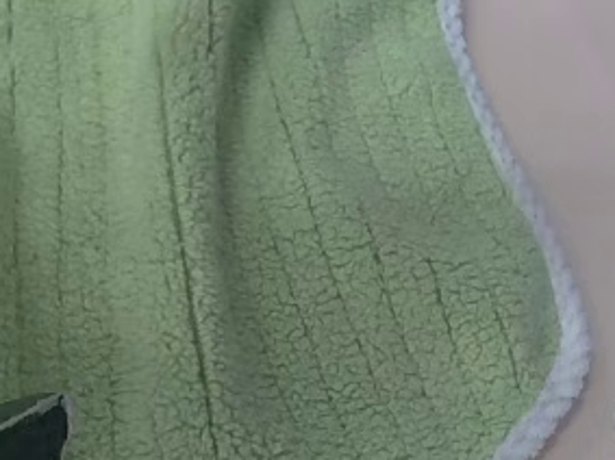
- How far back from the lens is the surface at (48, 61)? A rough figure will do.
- 23 cm
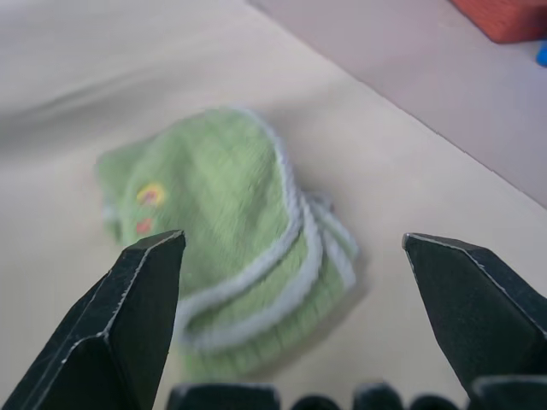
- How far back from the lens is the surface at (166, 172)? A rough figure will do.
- 19 cm
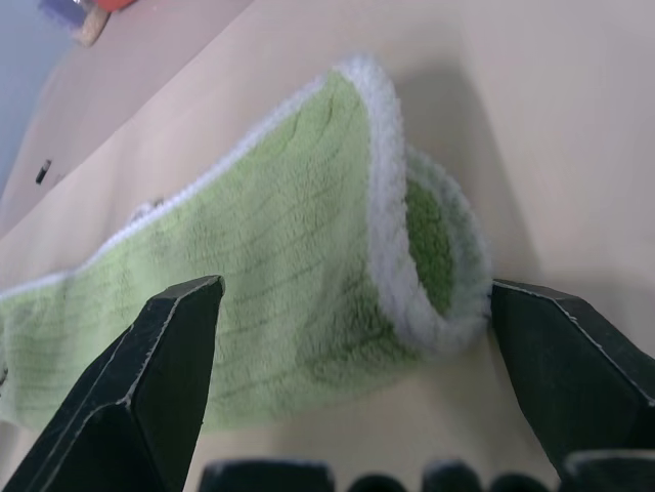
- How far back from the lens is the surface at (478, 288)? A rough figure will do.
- 9 cm
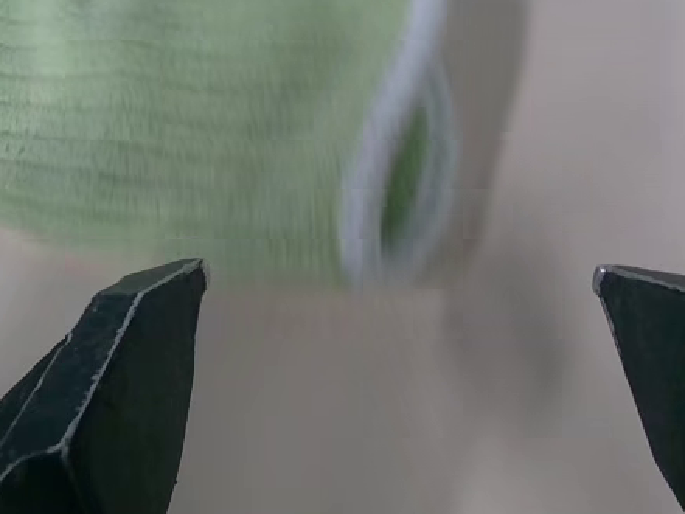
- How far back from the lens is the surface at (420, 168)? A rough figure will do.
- 15 cm
